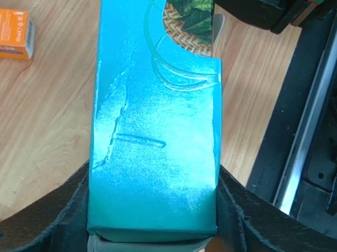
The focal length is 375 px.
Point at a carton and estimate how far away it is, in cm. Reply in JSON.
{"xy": [155, 82], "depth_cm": 11.9}
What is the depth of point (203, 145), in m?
0.116
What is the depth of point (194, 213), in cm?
11.1
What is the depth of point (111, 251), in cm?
12.1
